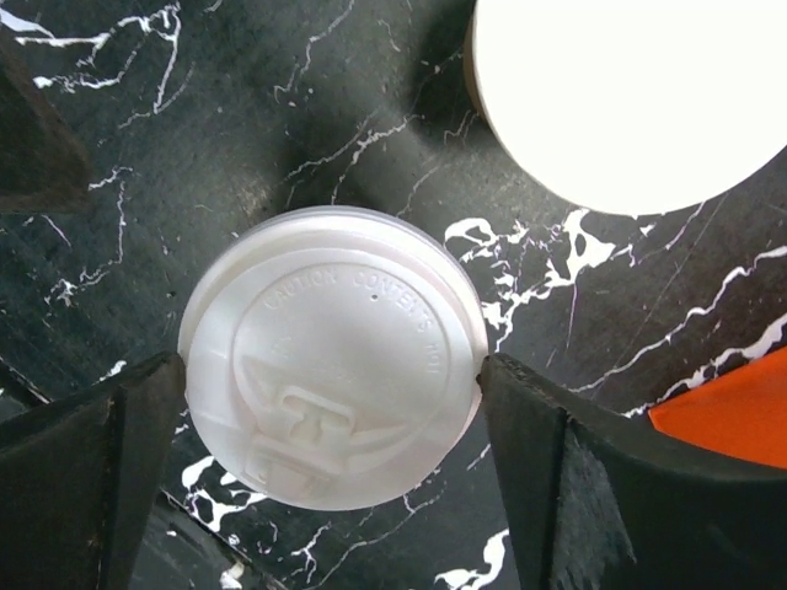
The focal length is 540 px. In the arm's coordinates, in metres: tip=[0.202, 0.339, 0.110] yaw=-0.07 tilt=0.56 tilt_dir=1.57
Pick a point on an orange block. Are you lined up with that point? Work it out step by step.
Orange block: pixel (785, 414)
Going straight down, the gripper lands at: (329, 363)
Gap right in the picture ≈ 0.184 m
Gap up in the picture ≈ -0.050 m
Picture right, in the arm's axes = (cos(yaw), sin(yaw)) = (cos(-0.07), sin(-0.07)) = (0.998, -0.070)
Picture up, in the arm's axes = (-sin(yaw), cos(yaw)) = (0.070, 0.998)
Move = gap right × picture right + gap up × picture up = 0.184 × (0.998, -0.070) + (-0.050) × (0.070, 0.998) = (0.180, -0.063) m
New position = tip + move = (0.202, 0.339) + (0.180, -0.063) = (0.382, 0.276) m
Distance to move = √(0.180² + (-0.063)²) = 0.191 m
Lined up (within 0.02 m)? 0.191 ≥ 0.02, so no
